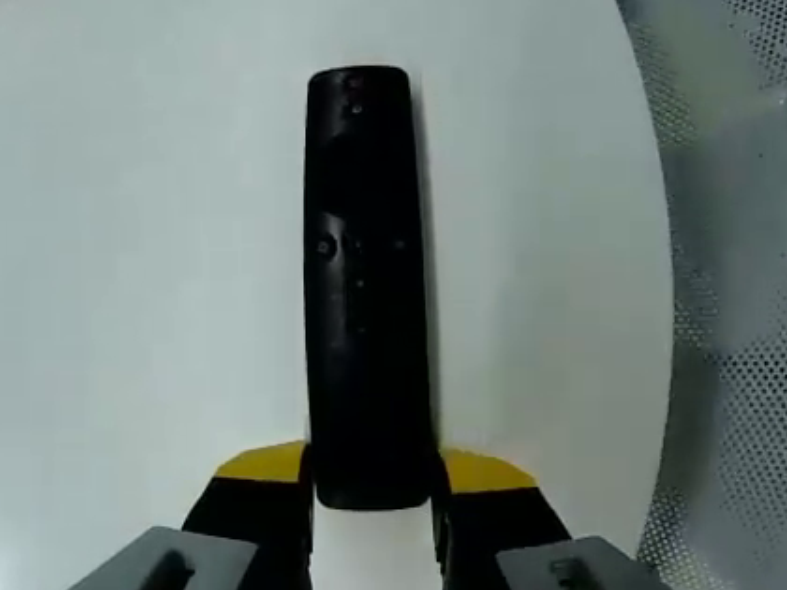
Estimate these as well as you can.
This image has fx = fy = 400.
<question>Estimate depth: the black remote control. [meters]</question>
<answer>It's roughly 0.103 metres from the lens.</answer>
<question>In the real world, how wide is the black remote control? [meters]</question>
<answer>That'd be about 0.035 metres.</answer>
